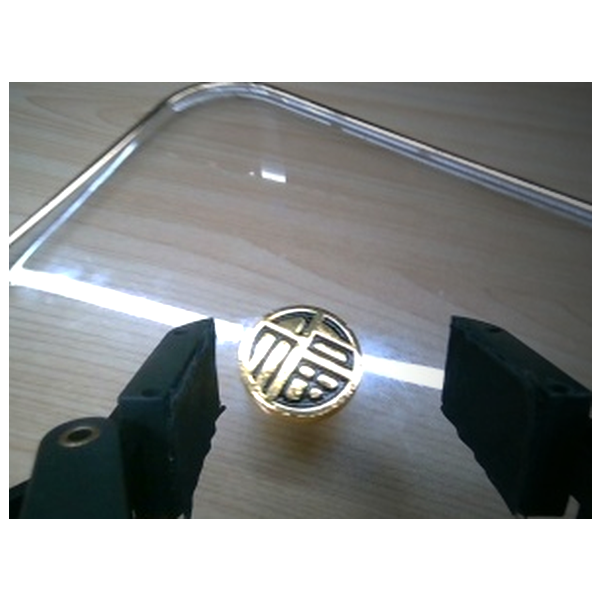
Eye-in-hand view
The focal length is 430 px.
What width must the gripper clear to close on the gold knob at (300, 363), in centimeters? 3.1 cm
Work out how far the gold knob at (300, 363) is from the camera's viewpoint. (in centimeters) 11.2 cm
